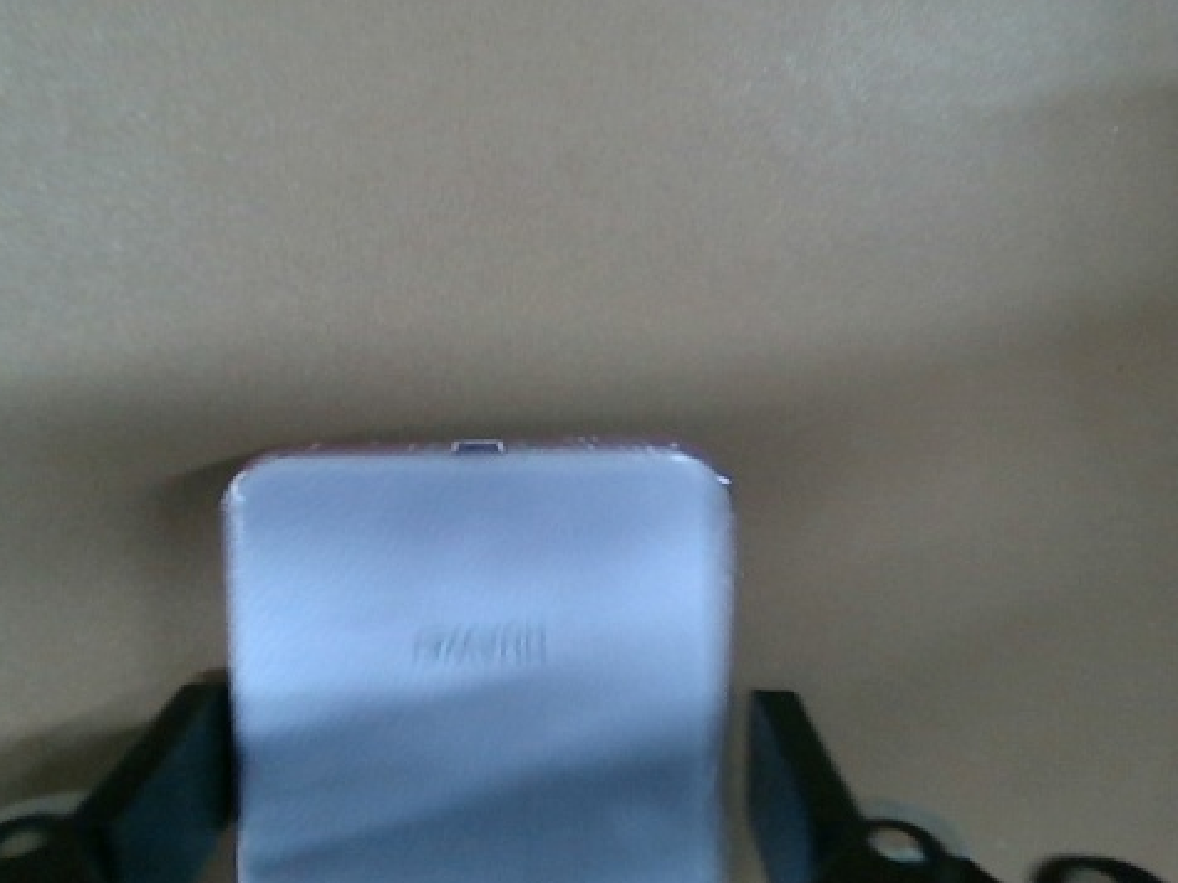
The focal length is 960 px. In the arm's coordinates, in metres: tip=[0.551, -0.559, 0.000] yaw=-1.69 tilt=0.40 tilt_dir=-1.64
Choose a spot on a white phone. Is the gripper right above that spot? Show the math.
White phone: pixel (479, 631)
Where the gripper would land: (490, 719)
Gap right in the image: about -0.011 m
Gap up in the image: about 0.027 m
Image right, in the arm's axes = (cos(yaw), sin(yaw)) = (cos(-1.69), sin(-1.69)) = (-0.119, -0.993)
Image up, in the arm's axes = (-sin(yaw), cos(yaw)) = (0.993, -0.119)
Move = gap right * image right + gap up * image up = -0.011 * (-0.119, -0.993) + 0.027 * (0.993, -0.119) = (0.028, 0.008) m
Goal = tip + move = (0.551, -0.559) + (0.028, 0.008) = (0.579, -0.551) m
Length of the move = sqrt(0.028^2 + 0.008^2) = 0.029 m
Lined up (within 0.02 m)? 0.029 >= 0.02, so no
